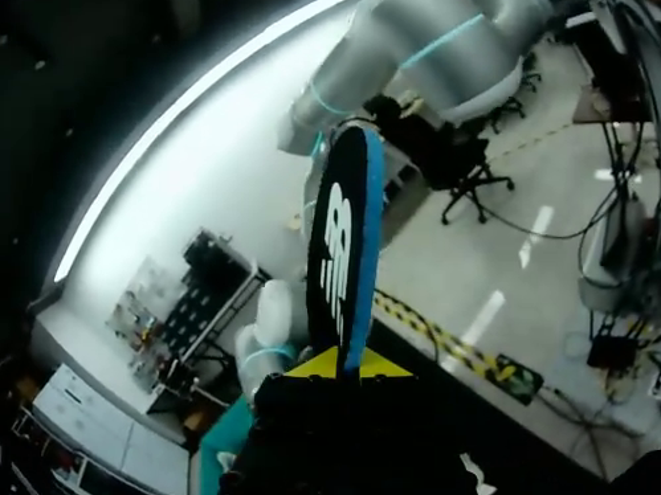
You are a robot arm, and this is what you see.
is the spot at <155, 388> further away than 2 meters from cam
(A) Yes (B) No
(A) Yes
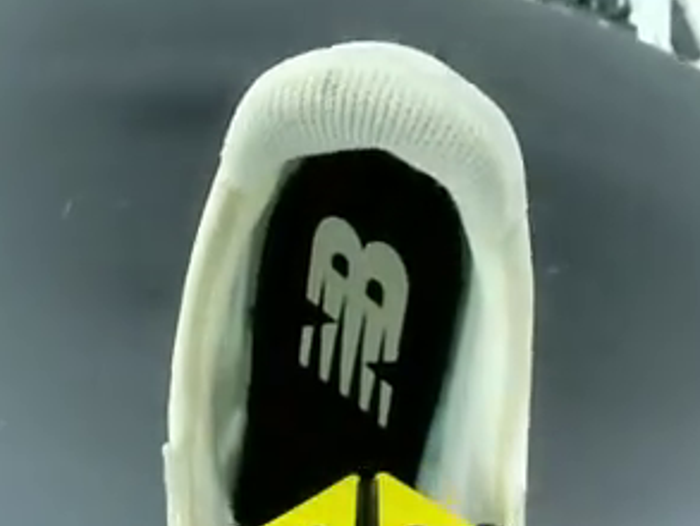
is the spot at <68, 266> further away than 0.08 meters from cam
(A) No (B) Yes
(B) Yes
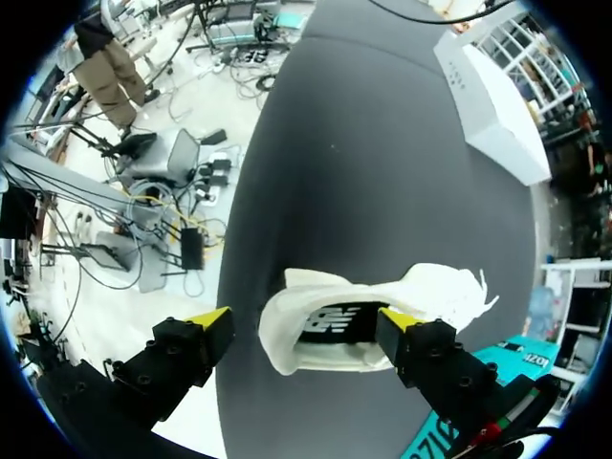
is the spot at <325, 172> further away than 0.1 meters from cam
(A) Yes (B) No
(A) Yes
